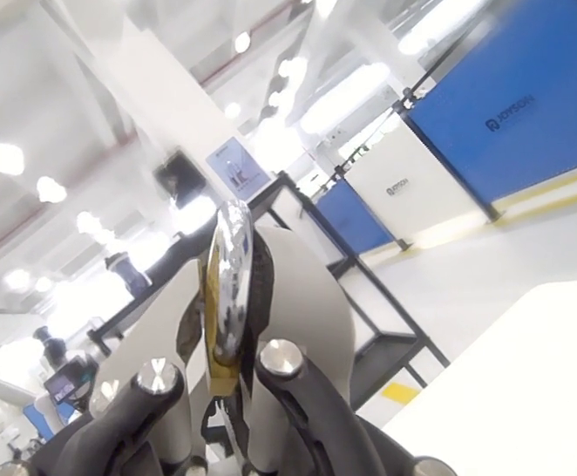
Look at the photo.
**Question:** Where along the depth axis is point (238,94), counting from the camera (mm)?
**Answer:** 5187 millimeters

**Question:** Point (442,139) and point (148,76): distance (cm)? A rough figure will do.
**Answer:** 217 centimeters

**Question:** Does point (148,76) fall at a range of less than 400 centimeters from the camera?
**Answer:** yes

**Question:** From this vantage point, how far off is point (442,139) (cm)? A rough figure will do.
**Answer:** 335 centimeters

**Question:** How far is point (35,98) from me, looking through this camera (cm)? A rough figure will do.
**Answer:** 316 centimeters

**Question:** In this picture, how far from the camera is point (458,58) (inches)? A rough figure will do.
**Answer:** 110 inches

